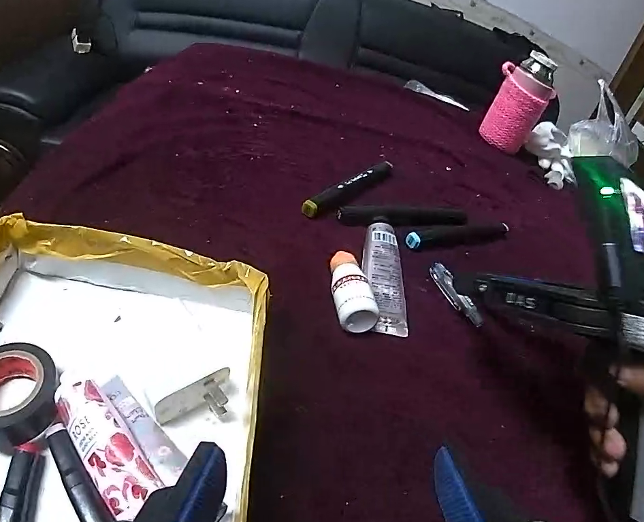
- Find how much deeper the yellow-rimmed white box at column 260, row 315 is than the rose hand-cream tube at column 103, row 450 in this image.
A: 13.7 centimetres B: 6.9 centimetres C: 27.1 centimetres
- B
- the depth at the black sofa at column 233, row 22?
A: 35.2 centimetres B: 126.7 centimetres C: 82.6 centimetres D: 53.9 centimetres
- B
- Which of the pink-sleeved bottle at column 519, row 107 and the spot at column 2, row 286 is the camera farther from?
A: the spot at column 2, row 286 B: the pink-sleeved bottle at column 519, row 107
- B
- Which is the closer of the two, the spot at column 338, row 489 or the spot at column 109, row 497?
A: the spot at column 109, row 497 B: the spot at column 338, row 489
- A
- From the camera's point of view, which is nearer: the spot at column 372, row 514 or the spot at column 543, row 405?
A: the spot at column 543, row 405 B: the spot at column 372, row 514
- B
